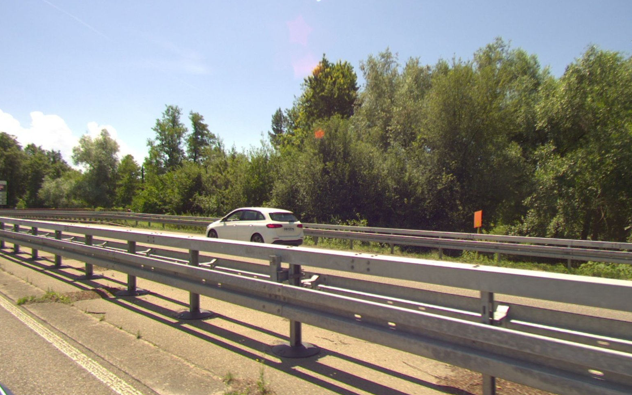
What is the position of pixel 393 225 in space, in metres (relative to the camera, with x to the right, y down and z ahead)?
(4.23, 1.49, 21.94)

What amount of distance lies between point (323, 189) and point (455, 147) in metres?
7.64

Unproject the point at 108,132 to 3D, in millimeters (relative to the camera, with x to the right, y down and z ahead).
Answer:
(-39030, -11852, 77599)

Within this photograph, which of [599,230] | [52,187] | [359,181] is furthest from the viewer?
[52,187]

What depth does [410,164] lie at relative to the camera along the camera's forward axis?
23.0 meters

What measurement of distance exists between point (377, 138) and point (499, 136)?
26.5ft

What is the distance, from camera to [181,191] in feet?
105

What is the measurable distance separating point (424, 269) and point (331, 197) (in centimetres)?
1117

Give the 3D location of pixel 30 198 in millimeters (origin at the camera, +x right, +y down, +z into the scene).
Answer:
(-50367, 275, 73182)

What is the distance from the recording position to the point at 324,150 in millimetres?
23549

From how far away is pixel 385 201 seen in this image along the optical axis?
21964 mm

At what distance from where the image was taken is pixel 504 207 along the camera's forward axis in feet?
74.9

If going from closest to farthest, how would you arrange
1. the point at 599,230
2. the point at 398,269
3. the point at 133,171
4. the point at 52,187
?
the point at 398,269, the point at 599,230, the point at 133,171, the point at 52,187

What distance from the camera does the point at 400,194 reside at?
867 inches

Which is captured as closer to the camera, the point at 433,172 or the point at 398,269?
the point at 398,269

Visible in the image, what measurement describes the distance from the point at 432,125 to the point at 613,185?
981cm

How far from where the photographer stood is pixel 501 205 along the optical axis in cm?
2319

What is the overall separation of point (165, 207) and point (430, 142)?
76.4 ft

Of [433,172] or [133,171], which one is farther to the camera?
[133,171]

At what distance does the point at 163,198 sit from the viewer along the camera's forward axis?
36.8 metres

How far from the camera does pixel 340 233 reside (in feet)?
41.0

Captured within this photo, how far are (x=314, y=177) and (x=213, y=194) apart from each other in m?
10.9
